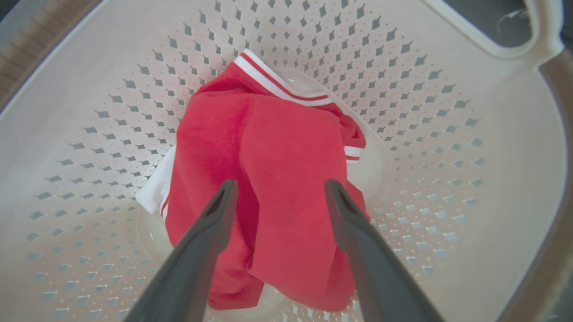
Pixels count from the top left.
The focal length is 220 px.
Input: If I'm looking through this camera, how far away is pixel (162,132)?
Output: 8.3 inches.
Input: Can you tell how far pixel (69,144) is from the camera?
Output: 5.6 inches.
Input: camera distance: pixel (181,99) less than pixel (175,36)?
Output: No.
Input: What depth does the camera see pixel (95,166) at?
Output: 6.7 inches.
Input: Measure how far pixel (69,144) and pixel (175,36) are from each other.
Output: 4.0 inches.
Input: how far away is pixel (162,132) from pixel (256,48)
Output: 4.7 inches.
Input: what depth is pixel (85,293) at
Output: 6.3 inches.
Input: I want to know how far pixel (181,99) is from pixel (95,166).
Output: 3.5 inches.
